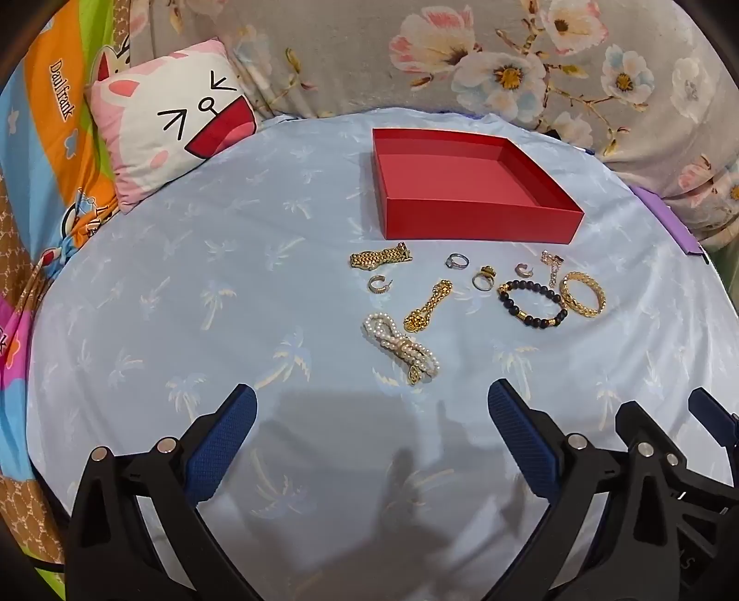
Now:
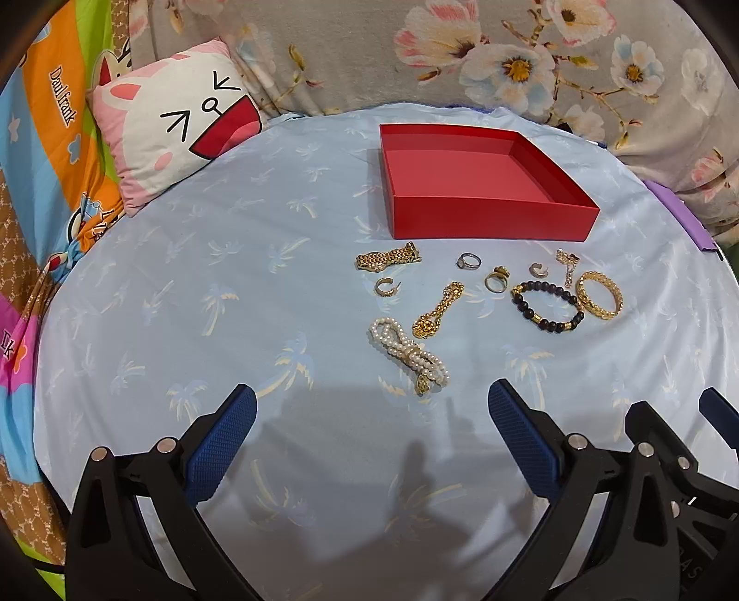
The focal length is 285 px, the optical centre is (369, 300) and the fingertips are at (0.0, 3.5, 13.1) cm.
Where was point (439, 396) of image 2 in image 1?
[430, 387]
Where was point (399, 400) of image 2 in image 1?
[393, 390]
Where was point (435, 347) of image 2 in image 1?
[426, 340]
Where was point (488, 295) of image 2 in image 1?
[475, 293]
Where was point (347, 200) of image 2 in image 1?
[340, 202]
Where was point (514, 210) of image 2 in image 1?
[500, 213]
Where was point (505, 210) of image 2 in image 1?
[492, 213]
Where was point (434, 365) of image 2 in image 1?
[425, 357]
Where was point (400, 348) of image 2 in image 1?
[393, 340]
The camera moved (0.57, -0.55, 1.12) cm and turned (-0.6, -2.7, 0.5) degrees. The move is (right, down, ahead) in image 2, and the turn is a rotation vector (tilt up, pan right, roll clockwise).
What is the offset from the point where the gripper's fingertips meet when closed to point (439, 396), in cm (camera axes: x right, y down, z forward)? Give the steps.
Match in image 1: (430, 387)
Lens distortion: too large to triangulate
Depth by eye ≈ 17.4 cm
Right of the camera ≈ 4.5 cm
Down from the camera ≈ 6.3 cm
From the fingertips = (right, down, depth) − fingertips = (4.5, 6.3, 17.4) − (0.0, 3.5, 13.1) = (4.5, 2.8, 4.3) cm
If I closed now, would that point be between the fingertips? no
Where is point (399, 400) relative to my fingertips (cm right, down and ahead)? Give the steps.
Match in image 1: (393, 390)
Lens distortion: too large to triangulate
Depth by eye ≈ 17.4 cm
Right of the camera ≈ 1.9 cm
Down from the camera ≈ 6.4 cm
From the fingertips = (right, down, depth) − fingertips = (1.9, 6.4, 17.4) − (0.0, 3.5, 13.1) = (1.9, 2.9, 4.3) cm
If I closed now, would that point be between the fingertips? no
